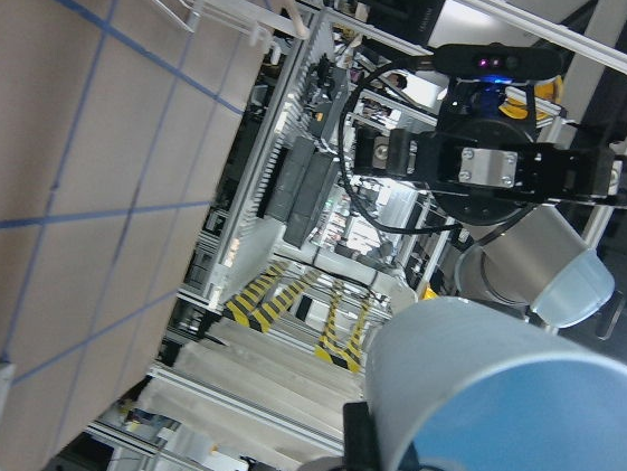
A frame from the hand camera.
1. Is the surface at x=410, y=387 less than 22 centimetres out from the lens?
yes
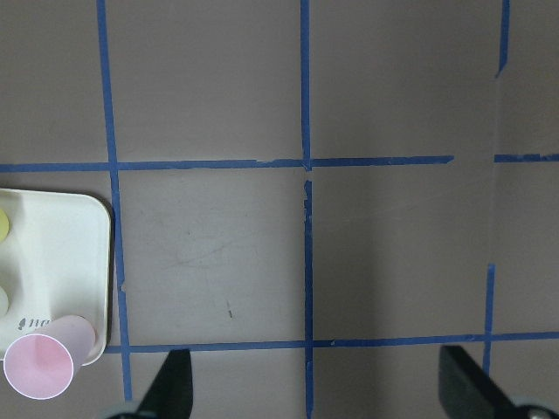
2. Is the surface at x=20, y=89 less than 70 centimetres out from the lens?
yes
